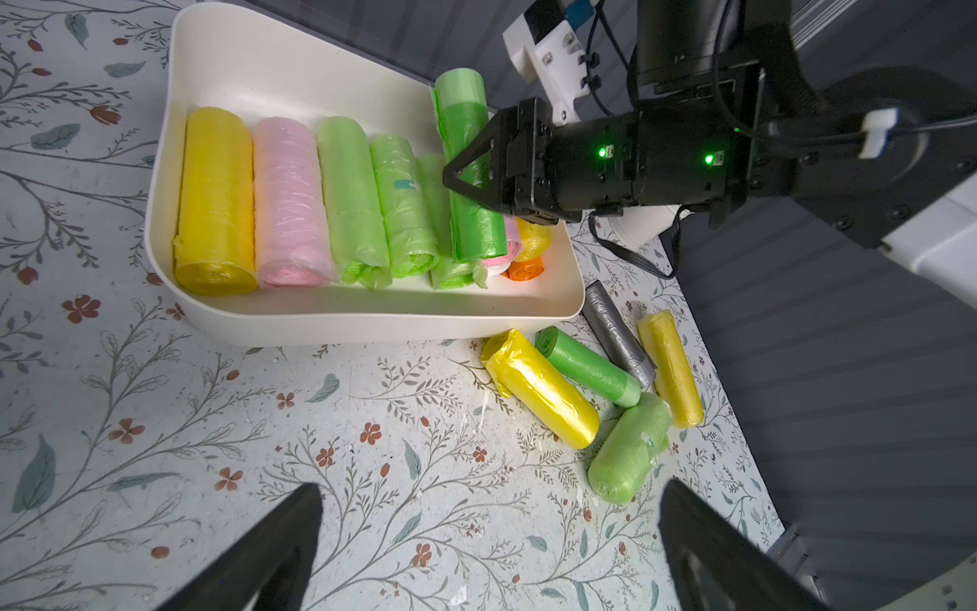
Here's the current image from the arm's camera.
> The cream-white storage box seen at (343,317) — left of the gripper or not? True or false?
True.
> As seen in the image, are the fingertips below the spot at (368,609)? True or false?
False.
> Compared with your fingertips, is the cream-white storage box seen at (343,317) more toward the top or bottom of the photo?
Top.
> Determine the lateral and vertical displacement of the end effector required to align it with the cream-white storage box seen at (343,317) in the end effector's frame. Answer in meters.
Left 0.096 meters, down 0.022 meters.
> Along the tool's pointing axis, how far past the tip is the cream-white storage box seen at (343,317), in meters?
0.137 meters.
